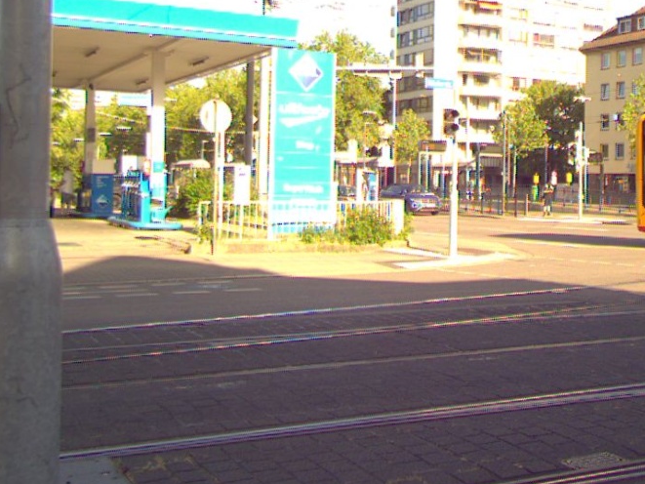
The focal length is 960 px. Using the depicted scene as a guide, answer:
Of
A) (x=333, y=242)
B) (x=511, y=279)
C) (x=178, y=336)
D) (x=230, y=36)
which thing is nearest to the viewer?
(x=178, y=336)

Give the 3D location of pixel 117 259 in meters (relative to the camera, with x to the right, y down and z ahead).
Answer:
(-3.29, 0.24, 16.25)

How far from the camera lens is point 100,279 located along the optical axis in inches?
556

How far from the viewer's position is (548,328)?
338 inches

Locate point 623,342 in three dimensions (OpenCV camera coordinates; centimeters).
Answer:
(250, 80, 780)

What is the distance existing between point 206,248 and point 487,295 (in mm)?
7997

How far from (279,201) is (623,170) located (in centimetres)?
914

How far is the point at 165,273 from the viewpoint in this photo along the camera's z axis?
1491 cm

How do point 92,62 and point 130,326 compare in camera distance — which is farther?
point 92,62

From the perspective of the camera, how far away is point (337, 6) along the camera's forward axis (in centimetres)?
3285

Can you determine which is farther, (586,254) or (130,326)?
(586,254)

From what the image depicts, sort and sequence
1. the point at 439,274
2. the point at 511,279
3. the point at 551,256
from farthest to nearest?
the point at 551,256 → the point at 439,274 → the point at 511,279

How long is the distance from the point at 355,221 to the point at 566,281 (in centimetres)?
742

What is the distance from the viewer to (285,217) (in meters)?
19.9

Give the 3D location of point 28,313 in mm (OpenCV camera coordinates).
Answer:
(-2906, 668, 10107)

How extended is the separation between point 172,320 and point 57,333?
1.20 m

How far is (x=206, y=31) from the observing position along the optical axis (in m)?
23.5

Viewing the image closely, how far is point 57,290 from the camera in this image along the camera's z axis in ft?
40.8

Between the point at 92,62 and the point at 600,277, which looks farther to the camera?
the point at 92,62

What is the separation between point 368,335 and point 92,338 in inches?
89.3

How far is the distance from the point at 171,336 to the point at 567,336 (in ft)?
11.1

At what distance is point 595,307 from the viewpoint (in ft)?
33.1

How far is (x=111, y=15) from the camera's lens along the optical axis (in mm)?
22401
